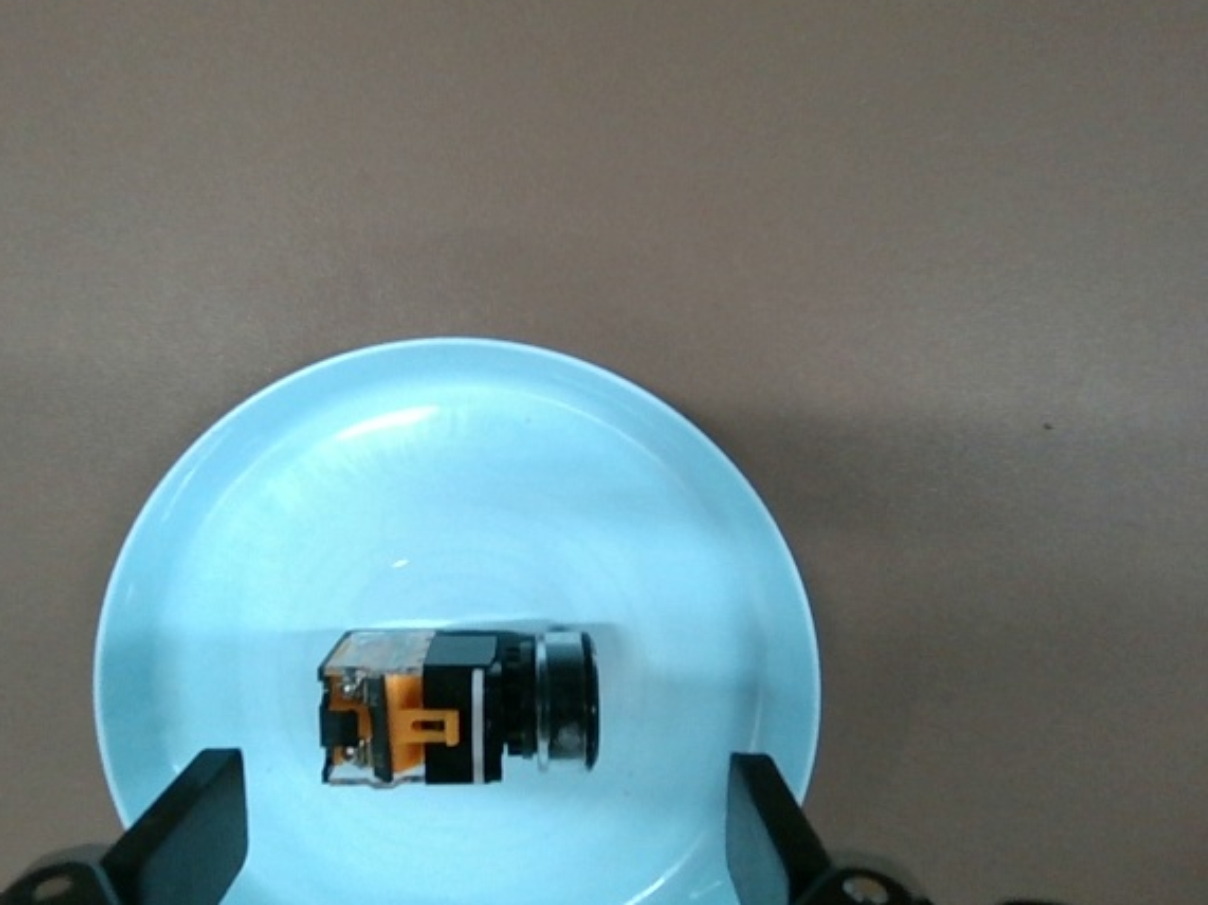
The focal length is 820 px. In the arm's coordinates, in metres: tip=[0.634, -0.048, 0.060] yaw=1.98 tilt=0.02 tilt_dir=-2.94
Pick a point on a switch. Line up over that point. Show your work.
Switch: at (455, 711)
Going straight down, the gripper lands at: (493, 744)
Gap right in the picture ≈ -0.009 m
Gap up in the picture ≈ 0.008 m
Picture right, in the arm's axes = (cos(yaw), sin(yaw)) = (cos(1.98), sin(1.98)) = (-0.398, 0.917)
Picture up, in the arm's axes = (-sin(yaw), cos(yaw)) = (-0.917, -0.398)
Move = gap right × picture right + gap up × picture up = -0.009 × (-0.398, 0.917) + 0.008 × (-0.917, -0.398) = (-0.004, -0.011) m
New position = tip + move = (0.634, -0.048) + (-0.004, -0.011) = (0.630, -0.059) m
Length of the move = √((-0.004)² + (-0.011)²) = 0.012 m
Lined up to begin with (within 0.02 m)? 0.012 < 0.02, so yes
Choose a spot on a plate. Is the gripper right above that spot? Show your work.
Plate: at (489, 462)
Going straight down, the gripper lands at: (493, 744)
Gap right in the picture ≈ -0.001 m
Gap up in the picture ≈ 0.066 m
Picture right, in the arm's axes = (cos(yaw), sin(yaw)) = (cos(1.98), sin(1.98)) = (-0.398, 0.917)
Picture up, in the arm's axes = (-sin(yaw), cos(yaw)) = (-0.917, -0.398)
Move = gap right × picture right + gap up × picture up = -0.001 × (-0.398, 0.917) + 0.066 × (-0.917, -0.398) = (-0.060, -0.027) m
New position = tip + move = (0.634, -0.048) + (-0.060, -0.027) = (0.574, -0.075) m
Length of the move = √((-0.060)² + (-0.027)²) = 0.066 m
Lined up (within 0.02 m)? 0.066 ≥ 0.02, so no
